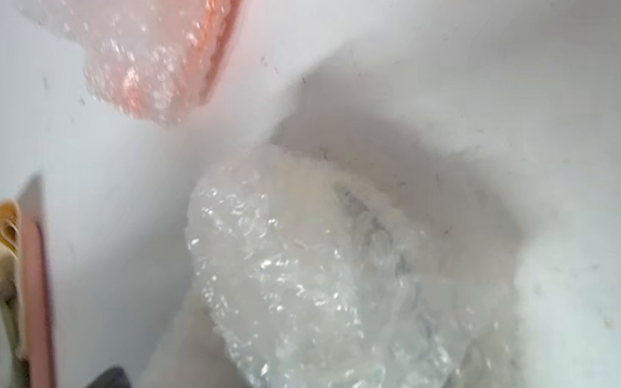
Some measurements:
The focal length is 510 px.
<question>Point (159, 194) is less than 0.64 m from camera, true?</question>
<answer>Yep</answer>
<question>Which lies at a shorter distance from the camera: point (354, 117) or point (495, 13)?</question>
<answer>Point (495, 13)</answer>
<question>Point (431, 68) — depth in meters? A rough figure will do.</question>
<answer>0.17 m</answer>
